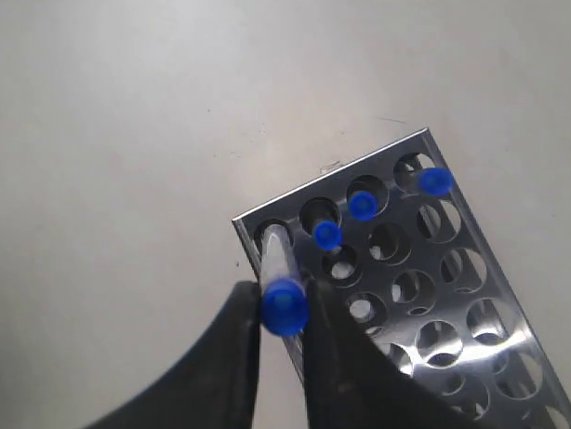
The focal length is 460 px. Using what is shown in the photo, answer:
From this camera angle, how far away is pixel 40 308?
32.5 cm

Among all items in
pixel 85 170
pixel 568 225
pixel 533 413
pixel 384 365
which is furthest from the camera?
pixel 85 170

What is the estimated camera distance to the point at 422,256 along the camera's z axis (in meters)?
0.223

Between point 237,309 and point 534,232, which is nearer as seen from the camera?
point 237,309

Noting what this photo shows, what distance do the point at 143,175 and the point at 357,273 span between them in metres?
0.176

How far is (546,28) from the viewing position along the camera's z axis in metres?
0.307

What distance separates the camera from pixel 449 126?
1.013ft

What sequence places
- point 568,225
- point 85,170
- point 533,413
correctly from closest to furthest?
point 533,413, point 568,225, point 85,170

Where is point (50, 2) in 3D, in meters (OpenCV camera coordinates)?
(-0.175, -0.158, 0.338)

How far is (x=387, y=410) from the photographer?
66 mm

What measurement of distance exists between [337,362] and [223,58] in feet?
0.931

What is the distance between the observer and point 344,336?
0.090 meters

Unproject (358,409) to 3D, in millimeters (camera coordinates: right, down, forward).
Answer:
(10, 27, 66)

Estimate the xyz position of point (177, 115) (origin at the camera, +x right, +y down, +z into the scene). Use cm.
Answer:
(-7.7, -7.0, 32.4)

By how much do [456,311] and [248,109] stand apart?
189mm

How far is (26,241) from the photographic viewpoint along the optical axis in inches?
12.92

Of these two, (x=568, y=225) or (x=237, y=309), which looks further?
(x=568, y=225)

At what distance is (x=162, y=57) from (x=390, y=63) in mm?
162

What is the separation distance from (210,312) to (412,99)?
0.656 feet

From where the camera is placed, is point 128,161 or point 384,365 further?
point 128,161

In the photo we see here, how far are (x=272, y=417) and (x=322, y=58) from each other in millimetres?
244

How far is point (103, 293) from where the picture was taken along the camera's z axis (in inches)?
12.65

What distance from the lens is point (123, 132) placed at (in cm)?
32.7
